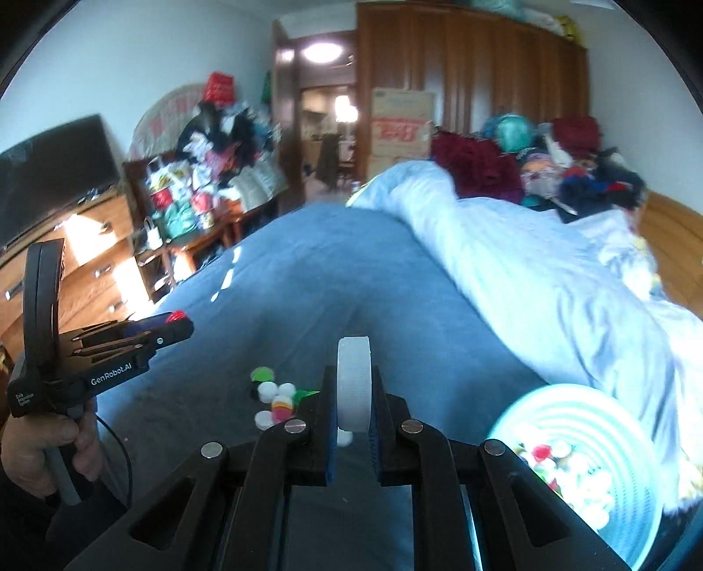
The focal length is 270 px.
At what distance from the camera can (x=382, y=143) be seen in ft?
4.941

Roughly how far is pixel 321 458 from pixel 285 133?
2.555m

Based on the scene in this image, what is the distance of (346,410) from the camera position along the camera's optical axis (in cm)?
9.4

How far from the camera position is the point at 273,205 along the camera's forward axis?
2003 mm

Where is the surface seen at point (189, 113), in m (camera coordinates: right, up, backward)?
(-1.070, 1.302, -1.269)

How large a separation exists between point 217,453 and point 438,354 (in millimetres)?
499

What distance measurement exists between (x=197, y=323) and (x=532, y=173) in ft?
6.139

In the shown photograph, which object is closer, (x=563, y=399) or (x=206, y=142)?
(x=563, y=399)

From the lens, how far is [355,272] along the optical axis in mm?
765

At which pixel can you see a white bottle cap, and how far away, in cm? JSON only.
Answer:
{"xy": [353, 383], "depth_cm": 9.7}

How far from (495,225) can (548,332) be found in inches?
22.60

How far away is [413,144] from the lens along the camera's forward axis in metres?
1.447

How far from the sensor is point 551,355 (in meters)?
0.446

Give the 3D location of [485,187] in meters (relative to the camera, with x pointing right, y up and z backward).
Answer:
(0.810, 0.676, -1.313)

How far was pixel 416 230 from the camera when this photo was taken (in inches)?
36.22

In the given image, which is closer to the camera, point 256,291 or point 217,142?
point 256,291

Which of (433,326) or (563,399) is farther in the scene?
(433,326)

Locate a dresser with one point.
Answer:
(88, 272)

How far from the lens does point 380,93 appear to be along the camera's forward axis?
53.49 inches
